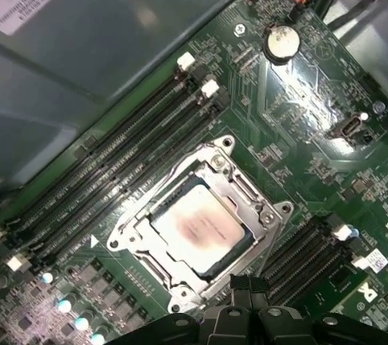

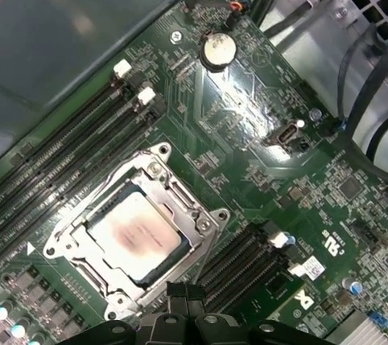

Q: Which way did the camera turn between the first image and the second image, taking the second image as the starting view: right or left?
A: left
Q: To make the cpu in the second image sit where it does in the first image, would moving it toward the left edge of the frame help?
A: no
